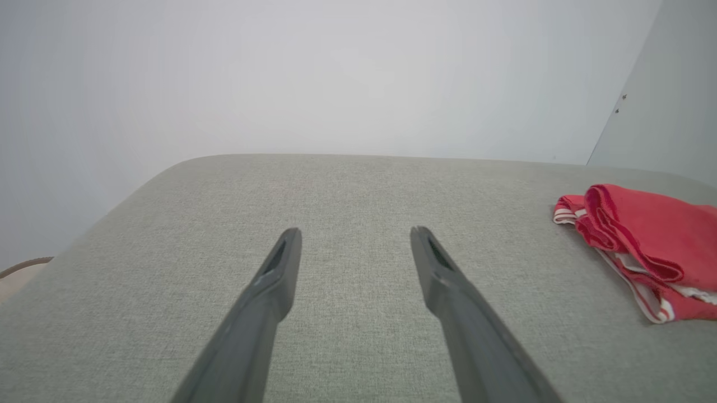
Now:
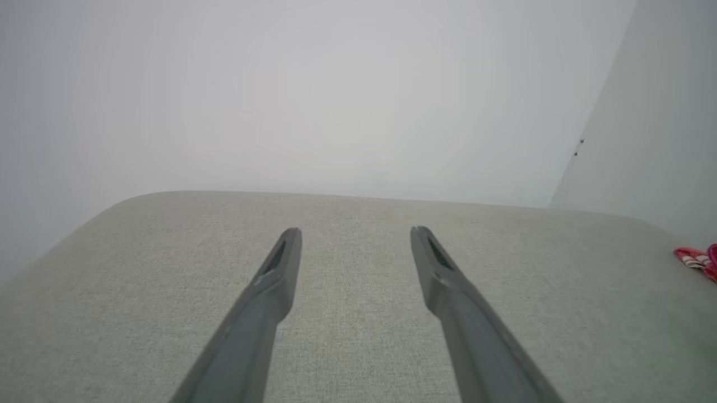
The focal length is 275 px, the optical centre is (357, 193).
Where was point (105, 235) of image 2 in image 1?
[168, 189]
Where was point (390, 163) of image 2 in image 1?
[419, 125]
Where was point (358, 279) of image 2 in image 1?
[393, 217]
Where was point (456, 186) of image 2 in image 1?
[487, 146]
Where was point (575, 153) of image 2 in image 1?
[615, 110]
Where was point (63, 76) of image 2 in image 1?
[114, 54]
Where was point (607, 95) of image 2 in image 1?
[652, 45]
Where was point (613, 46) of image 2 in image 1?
out of view
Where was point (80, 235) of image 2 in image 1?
[147, 190]
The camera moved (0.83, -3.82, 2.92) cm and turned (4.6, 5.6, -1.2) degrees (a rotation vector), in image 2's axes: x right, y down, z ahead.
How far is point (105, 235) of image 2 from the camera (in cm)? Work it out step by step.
Match in image 1: (168, 189)
Lens distortion: too large to triangulate
Depth by eye ≈ 36.1 cm
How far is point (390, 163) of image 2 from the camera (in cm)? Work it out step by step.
Match in image 1: (419, 125)
Lens distortion: small
Without the rotation = (419, 125) rotated by (-4.6, -5.6, 1.2) degrees = (392, 150)
Shift in y = 150 − 163 = -13 px
Pixels from centre = 150 − 193 = -43 px
Depth = (focal length × move down − pixels from centre × move ahead) / shift = (275 × (-3.82) − (-43) × 2.92) / (-13) = (-1050.5 − (-125.56)) / (-13) = -924.94 / (-13) = 71.1 cm
